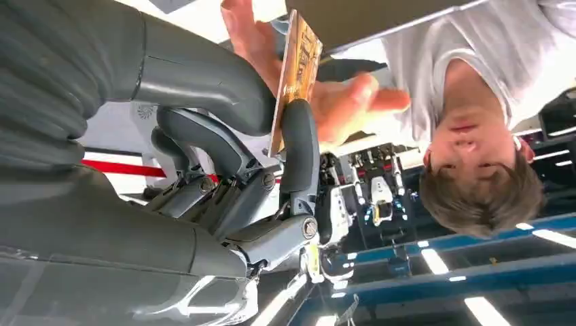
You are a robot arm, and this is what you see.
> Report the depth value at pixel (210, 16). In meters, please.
0.526 m
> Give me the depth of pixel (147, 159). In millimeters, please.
3947 mm
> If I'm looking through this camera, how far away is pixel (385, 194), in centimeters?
397.1 cm
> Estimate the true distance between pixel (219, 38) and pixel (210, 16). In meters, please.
0.075 m
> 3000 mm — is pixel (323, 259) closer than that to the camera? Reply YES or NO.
YES
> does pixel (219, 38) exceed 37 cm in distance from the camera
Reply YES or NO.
YES
